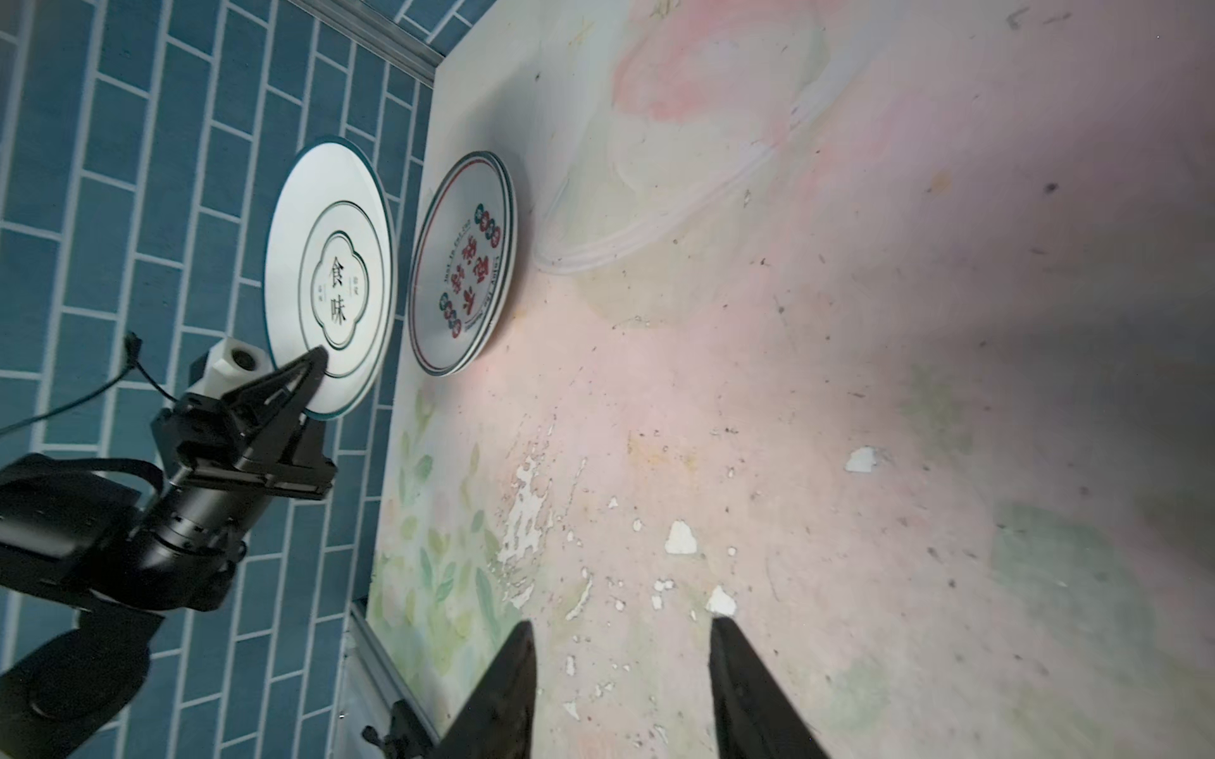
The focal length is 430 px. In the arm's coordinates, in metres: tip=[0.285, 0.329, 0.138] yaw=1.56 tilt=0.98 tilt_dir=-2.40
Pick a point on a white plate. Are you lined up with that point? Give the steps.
White plate: pixel (331, 262)
Spot straight below the gripper: (823, 564)
Gap right in the image: about -0.265 m
Gap up in the image: about 0.169 m
Image right, in the arm's axes = (cos(yaw), sin(yaw)) = (cos(1.56), sin(1.56)) = (0.011, 1.000)
Image up, in the arm's axes = (-sin(yaw), cos(yaw)) = (-1.000, 0.011)
Move = gap right * image right + gap up * image up = -0.265 * (0.011, 1.000) + 0.169 * (-1.000, 0.011) = (-0.172, -0.263) m
Target = tip + move = (0.285, 0.329) + (-0.172, -0.263) = (0.113, 0.066) m
Length of the move = sqrt((-0.172)^2 + (-0.263)^2) = 0.314 m
Lined up (within 0.02 m)? 0.314 >= 0.02, so no
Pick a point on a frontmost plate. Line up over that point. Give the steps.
Frontmost plate: pixel (466, 241)
Spot straight below the gripper: (823, 564)
Gap right in the image: about -0.323 m
Gap up in the image: about 0.256 m
Image right, in the arm's axes = (cos(yaw), sin(yaw)) = (cos(1.56), sin(1.56)) = (0.011, 1.000)
Image up, in the arm's axes = (-sin(yaw), cos(yaw)) = (-1.000, 0.011)
Move = gap right * image right + gap up * image up = -0.323 * (0.011, 1.000) + 0.256 * (-1.000, 0.011) = (-0.260, -0.320) m
Target = tip + move = (0.285, 0.329) + (-0.260, -0.320) = (0.025, 0.009) m
Length of the move = sqrt((-0.260)^2 + (-0.320)^2) = 0.412 m
Lined up already (within 0.02 m)? 0.412 >= 0.02, so no
